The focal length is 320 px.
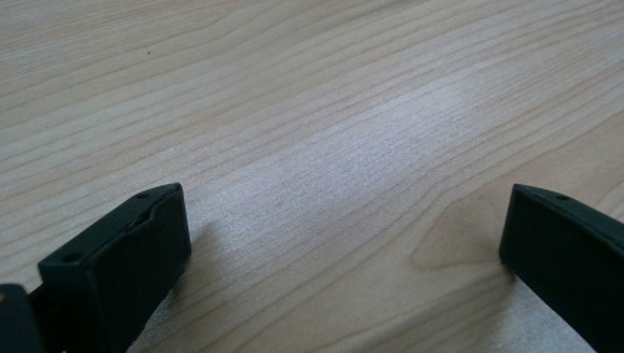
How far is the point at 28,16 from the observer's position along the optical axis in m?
0.14

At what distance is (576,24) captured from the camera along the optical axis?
5.62 inches

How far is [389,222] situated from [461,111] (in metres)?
0.06

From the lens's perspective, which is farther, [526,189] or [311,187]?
[311,187]

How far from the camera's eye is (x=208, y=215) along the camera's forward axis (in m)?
0.10

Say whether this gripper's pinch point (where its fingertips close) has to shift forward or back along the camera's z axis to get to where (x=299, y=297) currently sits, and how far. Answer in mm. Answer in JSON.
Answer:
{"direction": "back", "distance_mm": 20}

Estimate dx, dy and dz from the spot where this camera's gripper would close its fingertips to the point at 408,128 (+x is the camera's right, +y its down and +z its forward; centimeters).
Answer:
(2.5, -2.4, 0.5)

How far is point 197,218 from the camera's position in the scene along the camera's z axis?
0.10 meters

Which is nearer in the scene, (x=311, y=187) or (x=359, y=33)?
(x=311, y=187)

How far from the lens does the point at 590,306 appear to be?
0.06 meters

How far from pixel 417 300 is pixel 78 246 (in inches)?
3.31

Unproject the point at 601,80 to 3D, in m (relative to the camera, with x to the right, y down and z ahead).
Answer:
(0.118, -0.039, 0.129)

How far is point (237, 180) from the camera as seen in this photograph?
0.355 feet

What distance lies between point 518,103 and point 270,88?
9.7 cm

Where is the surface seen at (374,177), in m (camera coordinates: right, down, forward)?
(0.022, 0.000, 0.109)

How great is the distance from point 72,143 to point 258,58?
0.250 ft

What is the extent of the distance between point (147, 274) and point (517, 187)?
0.09m

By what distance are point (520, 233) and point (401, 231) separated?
0.03m

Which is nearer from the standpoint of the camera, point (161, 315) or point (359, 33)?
point (161, 315)

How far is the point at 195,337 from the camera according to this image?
0.287 ft

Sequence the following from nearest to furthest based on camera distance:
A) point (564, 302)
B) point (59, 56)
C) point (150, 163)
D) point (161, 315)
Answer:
point (564, 302), point (161, 315), point (150, 163), point (59, 56)

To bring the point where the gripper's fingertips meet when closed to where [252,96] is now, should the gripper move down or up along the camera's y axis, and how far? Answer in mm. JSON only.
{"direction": "up", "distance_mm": 37}

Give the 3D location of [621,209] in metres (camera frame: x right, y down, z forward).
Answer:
(0.102, 0.011, 0.104)

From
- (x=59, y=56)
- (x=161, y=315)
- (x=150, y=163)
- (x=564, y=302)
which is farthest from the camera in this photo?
(x=59, y=56)

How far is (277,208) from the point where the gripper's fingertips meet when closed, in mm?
23

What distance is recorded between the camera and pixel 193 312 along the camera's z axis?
9.0 centimetres

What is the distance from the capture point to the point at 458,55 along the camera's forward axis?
13.4 cm
